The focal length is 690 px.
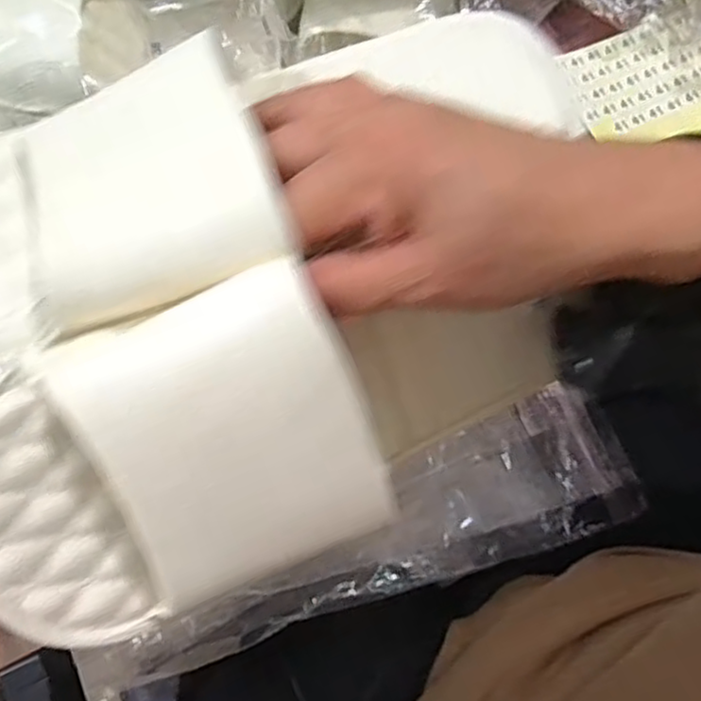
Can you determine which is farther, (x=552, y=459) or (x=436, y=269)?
(x=552, y=459)

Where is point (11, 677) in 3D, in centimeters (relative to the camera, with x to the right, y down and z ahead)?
(-15.7, 15.1, 31.4)

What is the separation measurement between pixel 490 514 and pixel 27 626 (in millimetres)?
250

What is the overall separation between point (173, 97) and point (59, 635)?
0.658 ft

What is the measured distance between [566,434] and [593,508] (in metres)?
0.04

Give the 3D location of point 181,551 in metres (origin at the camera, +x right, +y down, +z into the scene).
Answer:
(-0.057, 0.067, 0.232)

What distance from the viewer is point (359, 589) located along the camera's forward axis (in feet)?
1.29

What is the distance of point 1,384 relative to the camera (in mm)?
220

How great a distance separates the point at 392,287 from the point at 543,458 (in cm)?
22.1

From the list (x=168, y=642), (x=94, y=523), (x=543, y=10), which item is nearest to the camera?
(x=94, y=523)

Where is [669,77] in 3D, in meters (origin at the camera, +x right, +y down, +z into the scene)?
(0.216, -0.187, 0.486)

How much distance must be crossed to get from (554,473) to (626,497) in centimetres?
3.9

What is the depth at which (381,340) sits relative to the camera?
0.27m

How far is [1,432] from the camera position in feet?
0.72

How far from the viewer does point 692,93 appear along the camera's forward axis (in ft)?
1.59

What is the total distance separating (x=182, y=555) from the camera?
0.23 metres

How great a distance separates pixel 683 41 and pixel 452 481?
1.138ft

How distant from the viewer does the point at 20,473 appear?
0.22 m

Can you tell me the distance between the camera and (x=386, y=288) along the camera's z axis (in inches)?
8.58

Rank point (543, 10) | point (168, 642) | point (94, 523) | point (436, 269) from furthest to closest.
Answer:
point (543, 10), point (168, 642), point (94, 523), point (436, 269)

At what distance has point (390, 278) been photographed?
217mm

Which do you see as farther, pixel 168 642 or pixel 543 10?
pixel 543 10
